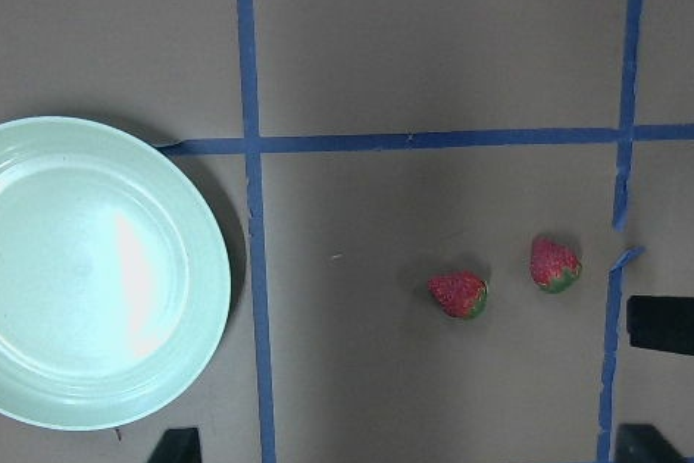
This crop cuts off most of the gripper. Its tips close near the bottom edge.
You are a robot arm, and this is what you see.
Tell me which way, left or right, the TCP should go for the strawberry at column 458, row 293. -> Right.
Would the hand remain short of the strawberry at column 458, row 293 following a 100 millimeters forward move along its axis? -> Yes.
